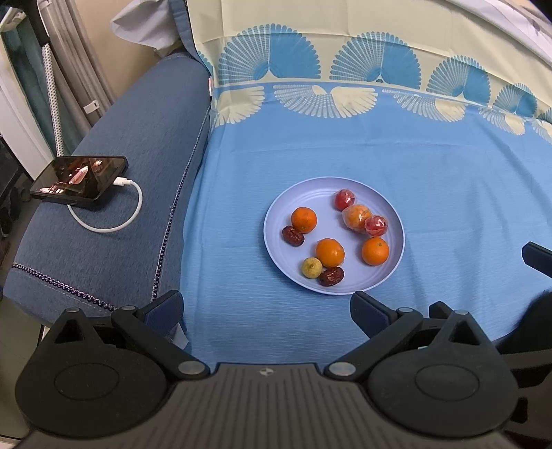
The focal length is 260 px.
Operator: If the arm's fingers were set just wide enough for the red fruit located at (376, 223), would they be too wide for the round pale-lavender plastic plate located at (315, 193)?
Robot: no
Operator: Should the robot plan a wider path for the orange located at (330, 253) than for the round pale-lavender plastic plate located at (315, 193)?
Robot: no
